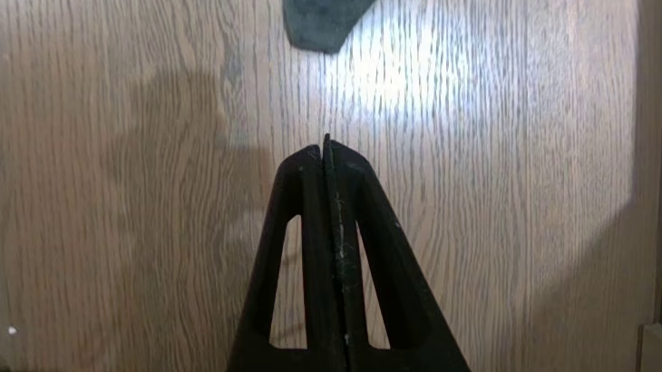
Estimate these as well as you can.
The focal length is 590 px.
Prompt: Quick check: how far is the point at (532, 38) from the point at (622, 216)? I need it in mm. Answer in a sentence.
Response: The direct distance between the point at (532, 38) and the point at (622, 216) works out to 188 mm.

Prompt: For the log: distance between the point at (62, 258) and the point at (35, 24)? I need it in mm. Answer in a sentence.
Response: A string stretched from the point at (62, 258) to the point at (35, 24) would measure 218 mm.

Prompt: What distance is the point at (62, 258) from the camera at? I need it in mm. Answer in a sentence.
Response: From the lens, the point at (62, 258) is about 534 mm away.

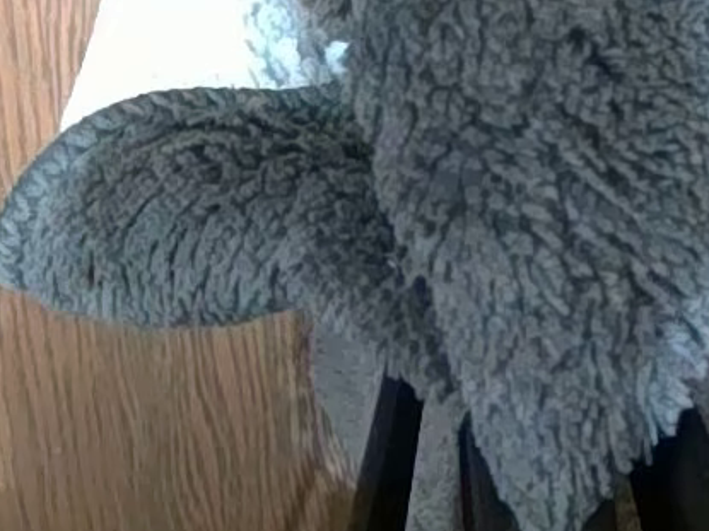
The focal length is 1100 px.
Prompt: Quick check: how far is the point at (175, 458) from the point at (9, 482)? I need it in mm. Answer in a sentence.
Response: The direct distance between the point at (175, 458) and the point at (9, 482) works out to 82 mm.

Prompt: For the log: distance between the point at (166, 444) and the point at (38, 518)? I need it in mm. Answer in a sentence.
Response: A string stretched from the point at (166, 444) to the point at (38, 518) would measure 79 mm.

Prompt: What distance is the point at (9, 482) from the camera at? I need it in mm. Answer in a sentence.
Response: From the lens, the point at (9, 482) is about 528 mm away.

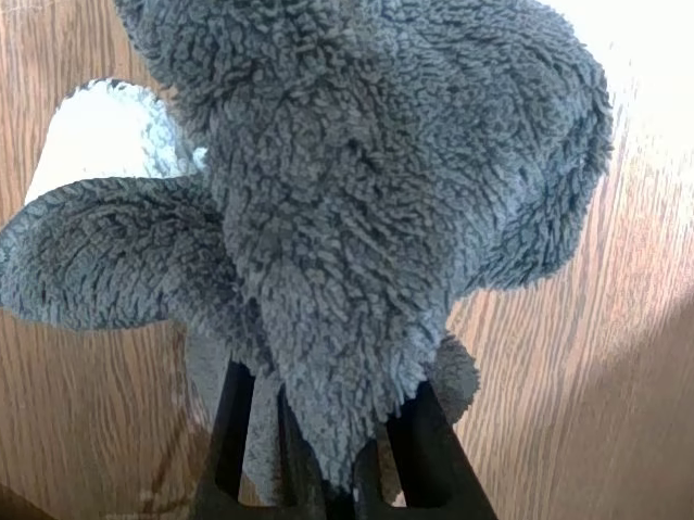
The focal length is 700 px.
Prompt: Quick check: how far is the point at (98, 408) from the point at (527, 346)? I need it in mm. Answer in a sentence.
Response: The direct distance between the point at (98, 408) and the point at (527, 346) works out to 309 mm.

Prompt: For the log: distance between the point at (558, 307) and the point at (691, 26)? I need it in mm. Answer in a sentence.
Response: A string stretched from the point at (558, 307) to the point at (691, 26) would measure 184 mm.

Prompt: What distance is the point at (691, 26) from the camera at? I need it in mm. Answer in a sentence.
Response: From the lens, the point at (691, 26) is about 441 mm away.

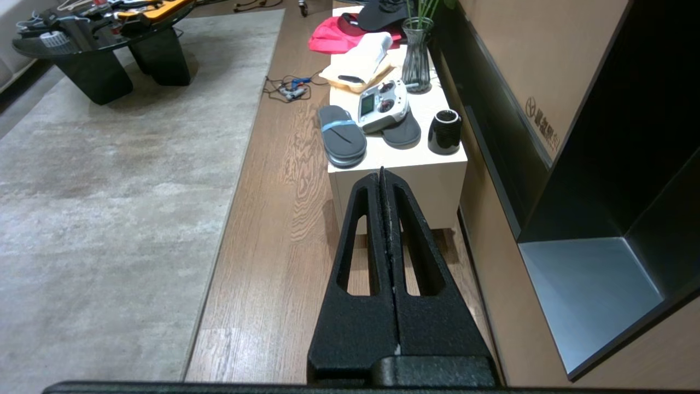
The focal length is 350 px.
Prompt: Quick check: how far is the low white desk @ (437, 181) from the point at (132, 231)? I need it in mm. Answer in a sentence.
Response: The direct distance between the low white desk @ (437, 181) and the point at (132, 231) works out to 1188 mm.

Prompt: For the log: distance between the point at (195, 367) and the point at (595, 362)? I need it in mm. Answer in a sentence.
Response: A string stretched from the point at (195, 367) to the point at (595, 362) would measure 997 mm.

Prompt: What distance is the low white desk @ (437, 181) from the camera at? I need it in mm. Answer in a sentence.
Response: From the lens, the low white desk @ (437, 181) is about 995 mm away.

